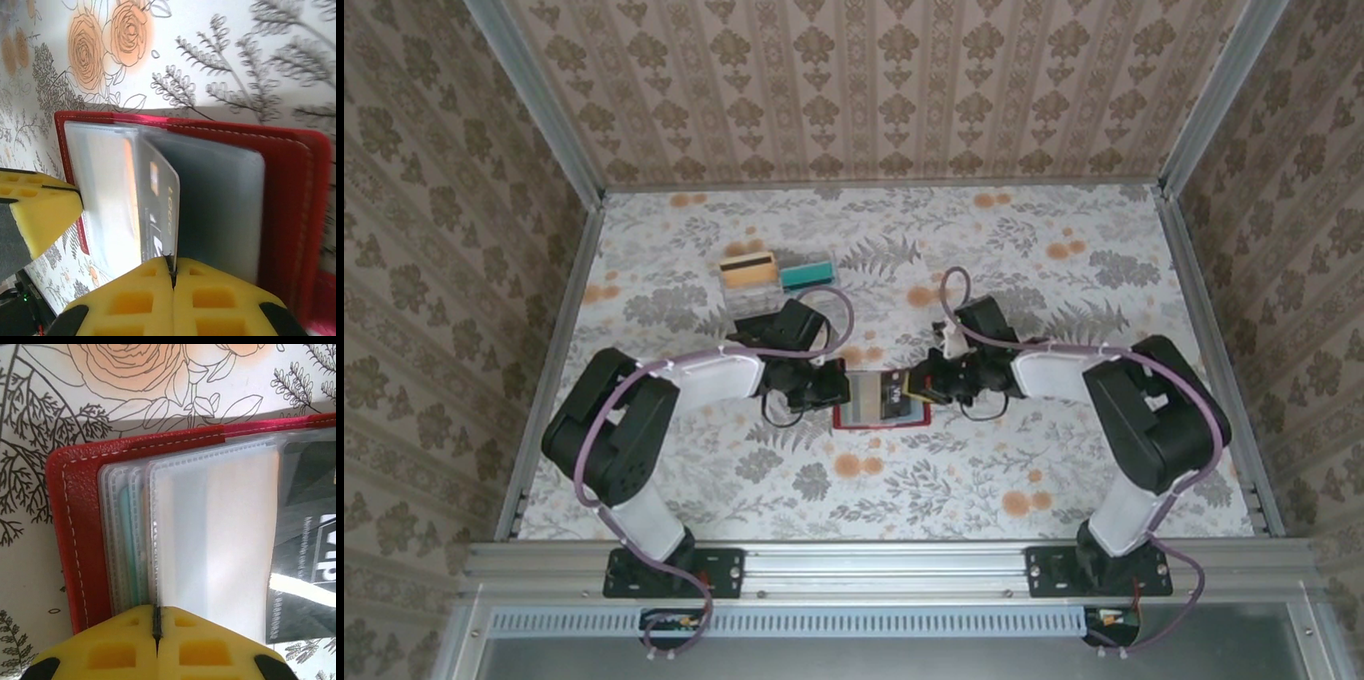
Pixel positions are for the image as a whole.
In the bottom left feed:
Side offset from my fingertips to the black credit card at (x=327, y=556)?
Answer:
right: 6.8 cm
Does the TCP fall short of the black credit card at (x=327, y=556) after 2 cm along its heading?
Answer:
yep
